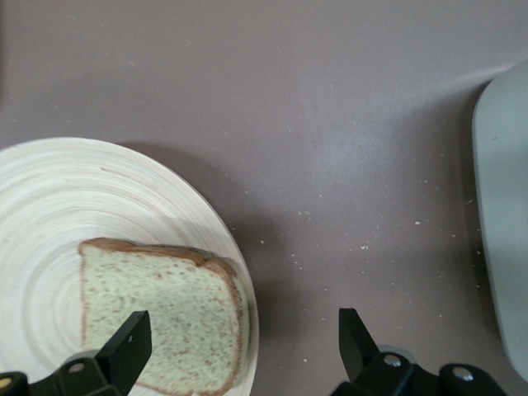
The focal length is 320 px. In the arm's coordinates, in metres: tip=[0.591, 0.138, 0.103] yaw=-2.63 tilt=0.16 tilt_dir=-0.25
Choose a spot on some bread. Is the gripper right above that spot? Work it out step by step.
Bread: at (161, 309)
Spot straight below the gripper: (267, 267)
Error right in the picture ≈ -0.076 m
Error up in the picture ≈ -0.024 m
Picture right, in the arm's axes = (cos(yaw), sin(yaw)) = (cos(-2.63), sin(-2.63)) = (-0.872, -0.490)
Picture up, in the arm's axes = (-sin(yaw), cos(yaw)) = (0.490, -0.872)
Move = error right * picture right + error up * picture up = -0.076 * (-0.872, -0.490) + (-0.024) * (0.490, -0.872) = (0.055, 0.058) m
Goal = tip + move = (0.591, 0.138) + (0.055, 0.058) = (0.646, 0.196) m
Length of the move = sqrt(0.055^2 + 0.058^2) = 0.080 m
Lined up (within 0.02 m)? 0.080 >= 0.02, so no
